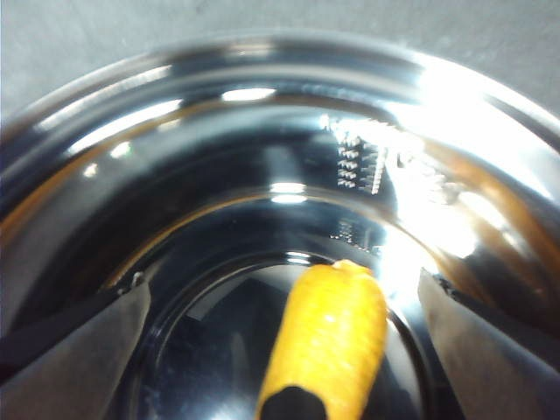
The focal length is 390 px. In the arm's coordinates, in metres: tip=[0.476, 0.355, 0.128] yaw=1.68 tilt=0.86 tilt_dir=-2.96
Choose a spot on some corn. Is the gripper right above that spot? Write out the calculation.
Corn: at (325, 336)
Where the gripper would land: (290, 300)
Error right in the picture ≈ 0.012 m
Error up in the picture ≈ -0.014 m
Picture right, in the arm's axes = (cos(yaw), sin(yaw)) = (cos(1.68), sin(1.68)) = (-0.109, 0.994)
Picture up, in the arm's axes = (-sin(yaw), cos(yaw)) = (-0.994, -0.109)
Move = error right × picture right + error up × picture up = 0.012 × (-0.109, 0.994) + (-0.014) × (-0.994, -0.109) = (0.013, 0.013) m
New position = tip + move = (0.476, 0.355) + (0.013, 0.013) = (0.489, 0.368) m
Length of the move = √(0.013² + 0.013²) = 0.018 m
Lined up (within 0.02 m)? 0.018 < 0.02, so yes
